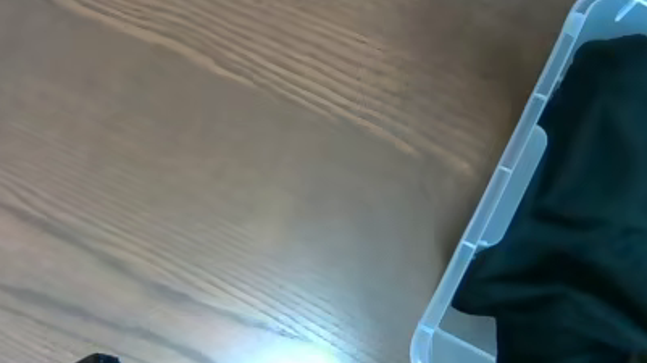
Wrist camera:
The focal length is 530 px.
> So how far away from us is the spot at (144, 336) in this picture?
About 46.2 centimetres.
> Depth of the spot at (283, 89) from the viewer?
About 47.1 centimetres.
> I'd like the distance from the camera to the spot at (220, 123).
About 47.4 centimetres.
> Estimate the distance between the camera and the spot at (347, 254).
About 45.0 centimetres.
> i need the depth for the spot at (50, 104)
About 49.3 centimetres.
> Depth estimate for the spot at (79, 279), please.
About 47.3 centimetres.
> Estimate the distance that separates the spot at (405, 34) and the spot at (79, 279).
About 36.0 centimetres.
